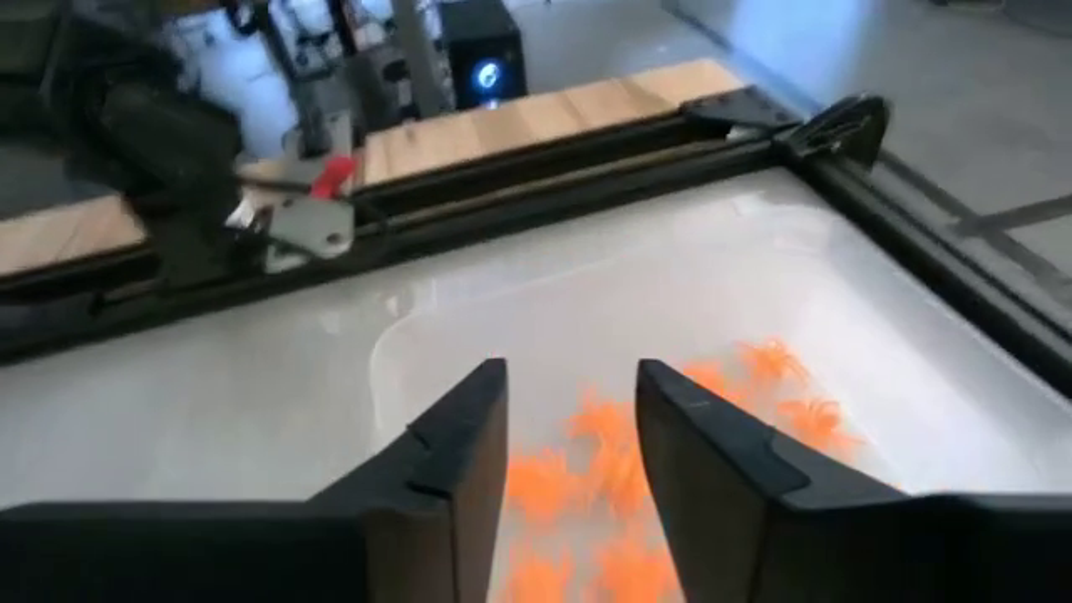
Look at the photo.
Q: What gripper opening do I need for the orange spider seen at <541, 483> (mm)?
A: ~26 millimeters
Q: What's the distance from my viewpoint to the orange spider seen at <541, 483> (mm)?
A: ~218 millimeters
